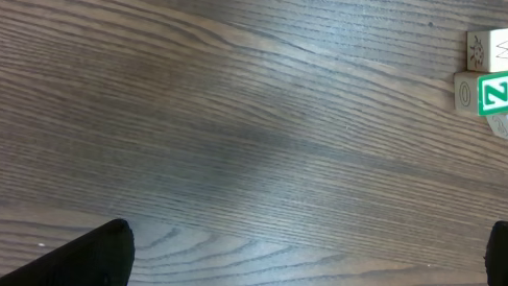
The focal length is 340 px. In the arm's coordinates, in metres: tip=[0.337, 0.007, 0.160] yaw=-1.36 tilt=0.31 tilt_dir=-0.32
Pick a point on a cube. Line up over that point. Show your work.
Cube: at (497, 46)
Spot straight below the gripper: (268, 122)
Offset right in the image ~ 0.163 m
Offset up in the image ~ 0.058 m
Image right, in the arm's axes = (cos(yaw), sin(yaw)) = (cos(-1.36), sin(-1.36)) = (0.209, -0.978)
Image up, in the arm's axes = (-sin(yaw), cos(yaw)) = (0.978, 0.209)
Move = offset right * image right + offset up * image up = 0.163 * (0.209, -0.978) + 0.058 * (0.978, 0.209) = (0.091, -0.147) m
New position = tip + move = (0.337, 0.007) + (0.091, -0.147) = (0.428, -0.140) m
Length of the move = sqrt(0.091**2 + (-0.147)**2) = 0.173 m
Lined up already (within 0.02 m)? 0.173 >= 0.02, so no
